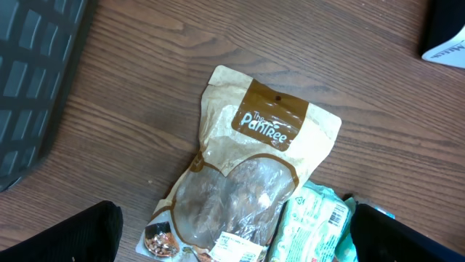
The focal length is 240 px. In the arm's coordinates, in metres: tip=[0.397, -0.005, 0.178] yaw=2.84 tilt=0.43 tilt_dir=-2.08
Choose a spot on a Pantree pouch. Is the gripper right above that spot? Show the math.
Pantree pouch: pixel (267, 133)
Where the gripper would land: (218, 159)
Error right in the image ≈ 0.051 m
Error up in the image ≈ 0.026 m
Image right, in the arm's axes = (cos(yaw), sin(yaw)) = (cos(2.84), sin(2.84)) = (-0.955, 0.297)
Image up, in the arm's axes = (-sin(yaw), cos(yaw)) = (-0.297, -0.955)
Move = error right * image right + error up * image up = 0.051 * (-0.955, 0.297) + 0.026 * (-0.297, -0.955) = (-0.056, -0.010) m
Target = tip + move = (0.397, -0.005) + (-0.056, -0.010) = (0.341, -0.015) m
Distance to move = sqrt((-0.056)^2 + (-0.010)^2) = 0.057 m
Lined up (within 0.02 m)? 0.057 >= 0.02, so no
